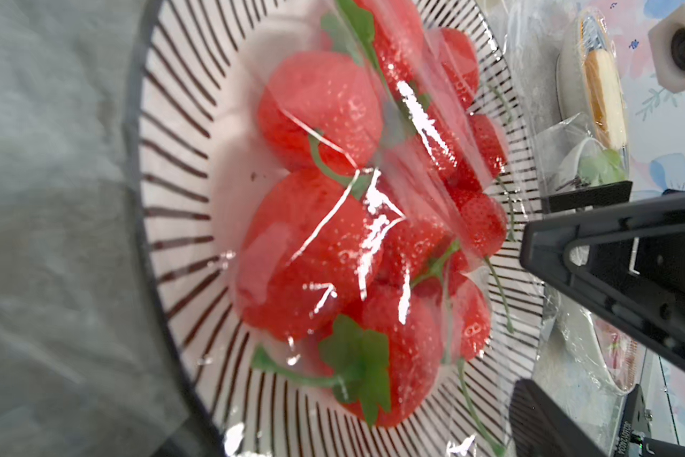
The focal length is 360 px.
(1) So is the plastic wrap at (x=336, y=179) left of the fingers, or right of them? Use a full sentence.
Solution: The plastic wrap at (x=336, y=179) lies to the gripper's left.
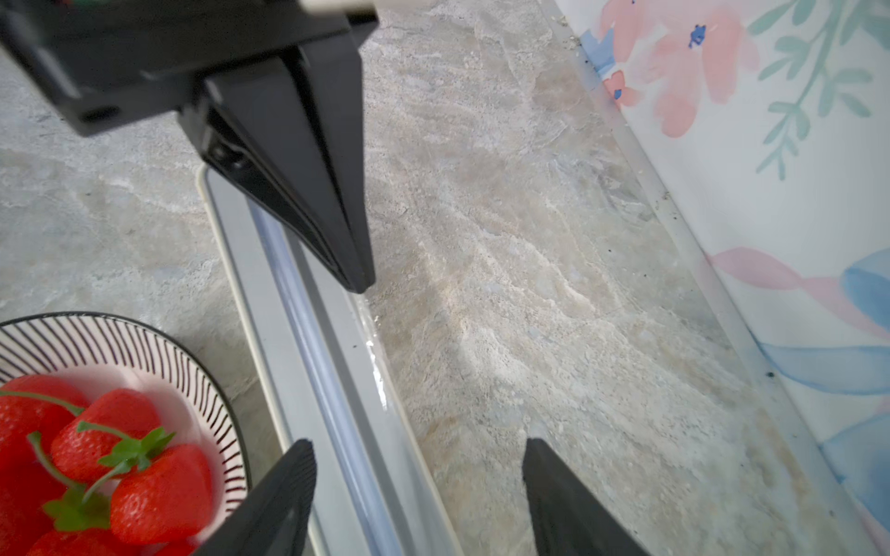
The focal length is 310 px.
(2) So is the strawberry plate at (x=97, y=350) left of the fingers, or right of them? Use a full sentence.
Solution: The strawberry plate at (x=97, y=350) lies to the gripper's left.
